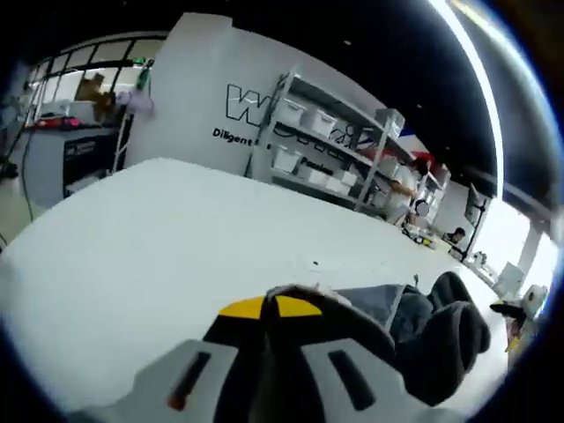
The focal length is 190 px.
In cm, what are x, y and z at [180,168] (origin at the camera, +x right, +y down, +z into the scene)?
(-35.6, -16.0, 61.3)

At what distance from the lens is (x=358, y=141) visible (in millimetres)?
2676

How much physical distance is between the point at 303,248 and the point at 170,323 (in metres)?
0.285

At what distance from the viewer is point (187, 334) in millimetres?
122

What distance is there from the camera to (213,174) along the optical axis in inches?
27.54

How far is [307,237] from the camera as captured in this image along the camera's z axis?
0.420 metres

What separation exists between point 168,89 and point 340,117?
2478 millimetres

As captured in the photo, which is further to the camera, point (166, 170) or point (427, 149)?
point (427, 149)

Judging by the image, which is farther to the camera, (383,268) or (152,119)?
(152,119)

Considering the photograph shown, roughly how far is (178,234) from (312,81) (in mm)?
2071

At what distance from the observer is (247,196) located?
0.573m

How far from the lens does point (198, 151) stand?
2125mm

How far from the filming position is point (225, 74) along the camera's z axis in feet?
5.929

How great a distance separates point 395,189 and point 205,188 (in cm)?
237.2

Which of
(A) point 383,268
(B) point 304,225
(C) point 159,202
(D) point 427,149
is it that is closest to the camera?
(C) point 159,202

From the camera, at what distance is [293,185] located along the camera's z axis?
2607 millimetres

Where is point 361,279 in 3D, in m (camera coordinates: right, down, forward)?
(0.164, 0.130, 0.311)
